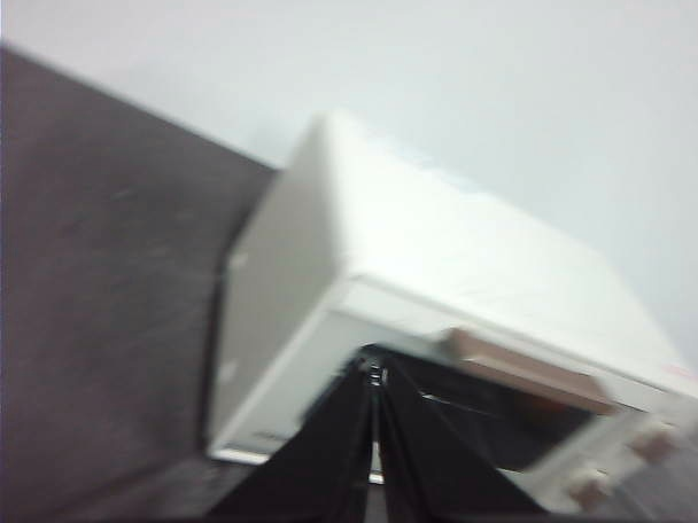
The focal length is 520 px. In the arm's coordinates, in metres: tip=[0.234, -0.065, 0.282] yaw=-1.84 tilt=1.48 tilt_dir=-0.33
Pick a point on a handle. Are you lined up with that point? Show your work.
Handle: at (522, 368)
Going straight down, the gripper lands: below the picture
Error right in the picture ≈ 0.135 m
Error up in the picture ≈ 0.146 m
Picture right, in the arm's axes = (cos(yaw), sin(yaw)) = (cos(-1.84), sin(-1.84)) = (-0.266, -0.964)
Picture up, in the arm's axes = (-sin(yaw), cos(yaw)) = (0.964, -0.266)
Move = error right × picture right + error up × picture up = 0.135 × (-0.266, -0.964) + 0.146 × (0.964, -0.266) = (0.105, -0.169) m
New position = tip + move = (0.234, -0.065) + (0.105, -0.169) = (0.339, -0.234) m
Distance to move = √(0.105² + (-0.169)²) = 0.199 m
Lined up (within 0.02 m)? 0.199 ≥ 0.02, so no
